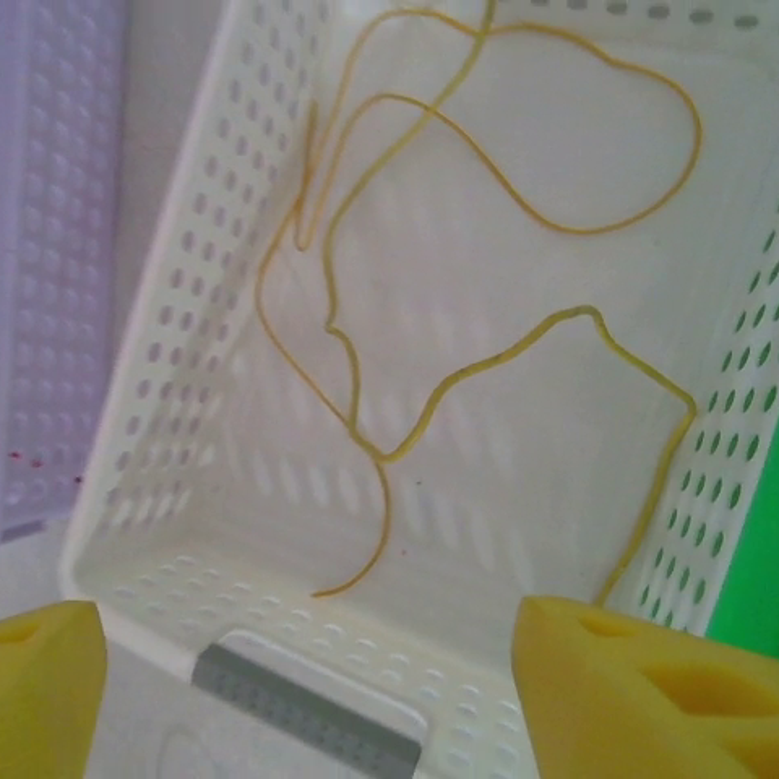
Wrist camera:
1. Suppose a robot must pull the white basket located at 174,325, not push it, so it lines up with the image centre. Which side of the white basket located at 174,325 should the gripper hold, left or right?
Right.
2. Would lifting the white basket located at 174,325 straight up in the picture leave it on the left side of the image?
Yes.
